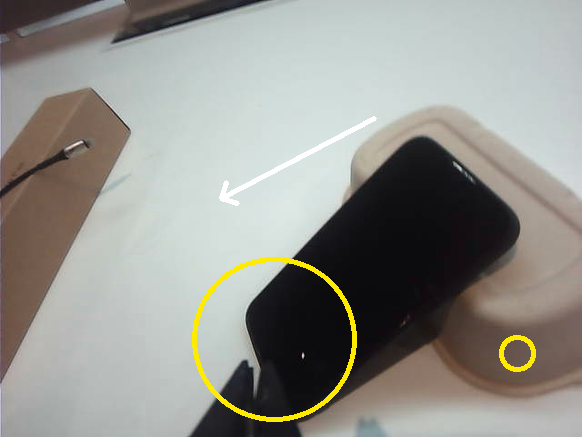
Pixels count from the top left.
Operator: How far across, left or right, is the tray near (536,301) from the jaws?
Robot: Right by 0.112 m
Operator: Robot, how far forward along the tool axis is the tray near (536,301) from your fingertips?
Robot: 0.075 m
